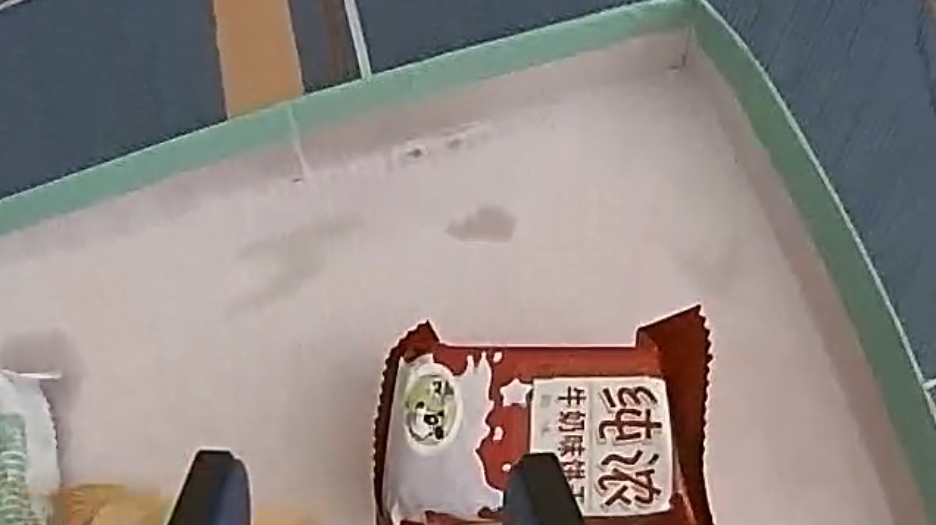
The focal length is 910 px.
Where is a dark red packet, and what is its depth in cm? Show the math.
Location: (623, 412)
Edges: (374, 461), (702, 441)
Apparent size = √((702 - 374)² + (461 - 441)²) = 329 px
Physical size ≈ 7.4 cm
Depth = focal length · physical size / apparent size = 910 · 7.4 / 329 = 20.5 cm
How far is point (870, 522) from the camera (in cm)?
19.2
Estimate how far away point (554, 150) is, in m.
0.26
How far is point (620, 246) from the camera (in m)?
0.24
